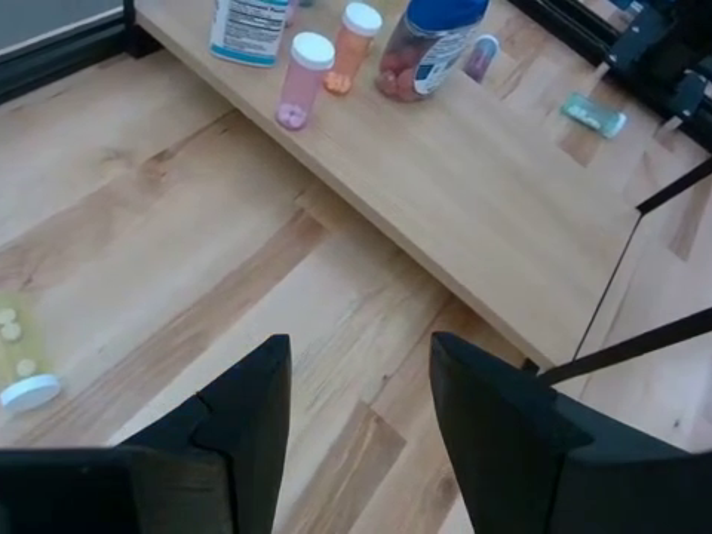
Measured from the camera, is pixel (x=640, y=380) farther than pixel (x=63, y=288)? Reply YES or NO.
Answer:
YES
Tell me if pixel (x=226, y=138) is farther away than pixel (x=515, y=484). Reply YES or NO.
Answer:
YES
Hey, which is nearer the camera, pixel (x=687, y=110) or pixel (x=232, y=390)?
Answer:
pixel (x=232, y=390)
